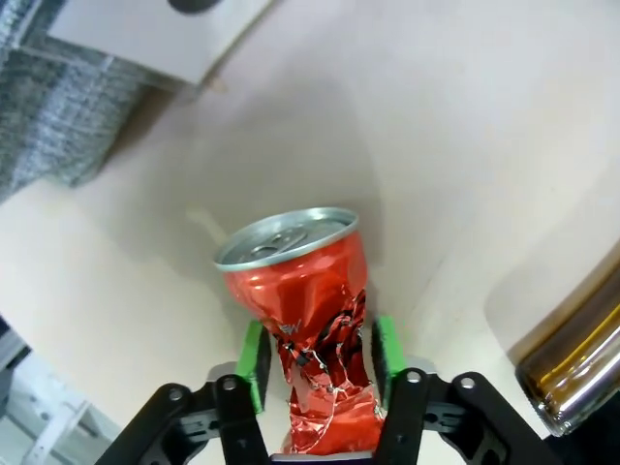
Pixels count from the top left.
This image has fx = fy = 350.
Estimate depth: the surface at (146, 394). Use inches.
Answer: 7.5
Estimate the camera's range to the surface at (545, 87). Use inches.
Answer: 4.7
Depth reading at the red can located at (305, 310), in inches?
Answer: 4.2
Any idea how far the surface at (146, 394) is from the red can located at (305, 310), in inches?
Answer: 6.0
How far does the camera sit from the surface at (584, 156), in inches?
Answer: 5.1
Which sits further from the lens, the surface at (119, 62) or the surface at (526, 289)?
Answer: surface at (526, 289)
From the camera, how far is the surface at (288, 289), in inches?
Answer: 4.0
